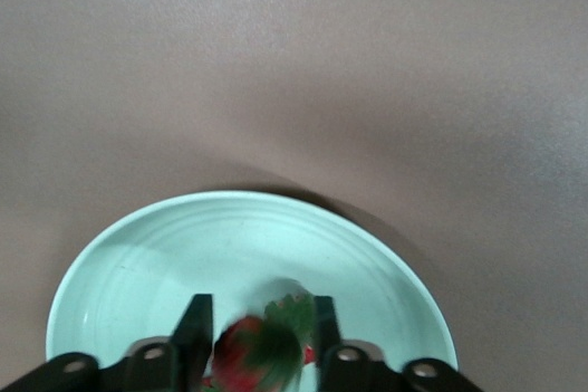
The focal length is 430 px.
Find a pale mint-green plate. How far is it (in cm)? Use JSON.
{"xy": [224, 245], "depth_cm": 21.3}
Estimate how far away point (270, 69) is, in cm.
19.2
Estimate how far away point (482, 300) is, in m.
0.212
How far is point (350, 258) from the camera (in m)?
0.206
